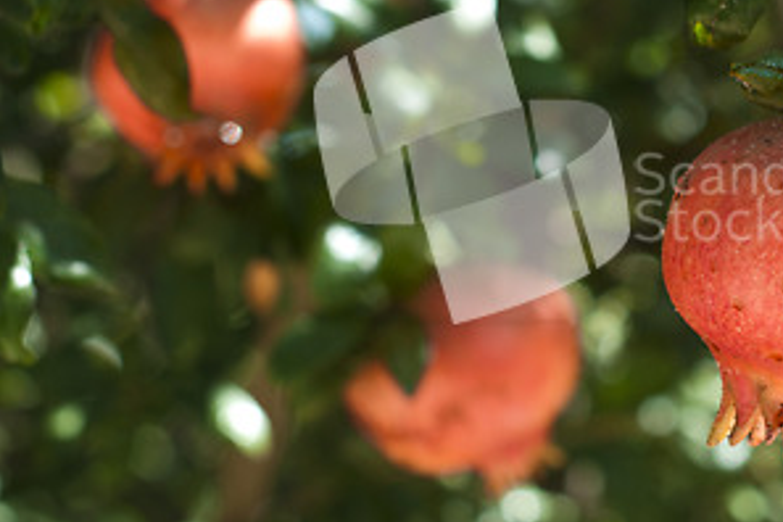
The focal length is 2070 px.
- What's the distance from my viewpoint to the blurred pomegranate in background located at column 475, row 391 in cm? No need to be exact.
- roughly 82 cm
- Judging from the image, how far is the spot at pixel column 412, row 172 from the blurred pomegranate in background located at column 475, row 391 in cm? No need to be exact.
- roughly 9 cm
- whats closer to the camera the spot at pixel column 673, row 438 or the spot at pixel column 412, row 172
- the spot at pixel column 412, row 172
